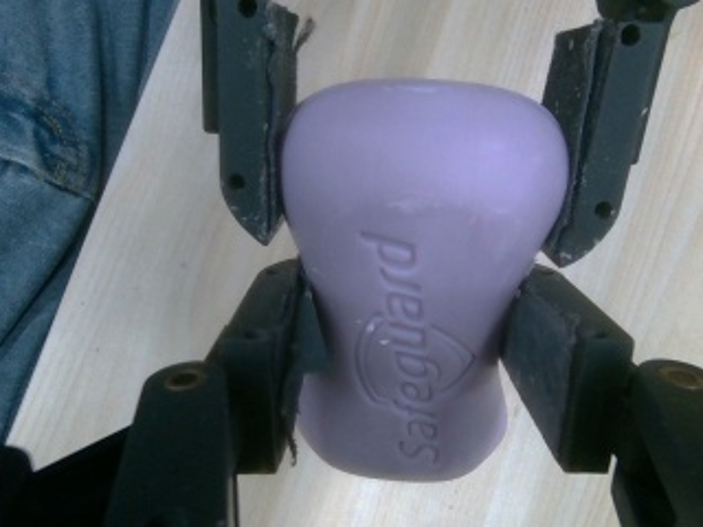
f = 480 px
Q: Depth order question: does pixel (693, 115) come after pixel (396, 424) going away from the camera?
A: Yes.
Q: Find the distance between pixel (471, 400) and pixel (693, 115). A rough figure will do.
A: About 19 cm.
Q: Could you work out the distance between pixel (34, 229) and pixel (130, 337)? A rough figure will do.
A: About 6 cm.
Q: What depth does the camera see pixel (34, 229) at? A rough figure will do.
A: About 21 cm.
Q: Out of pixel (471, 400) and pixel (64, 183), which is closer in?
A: Pixel (471, 400).
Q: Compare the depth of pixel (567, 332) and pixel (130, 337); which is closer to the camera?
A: Pixel (567, 332).
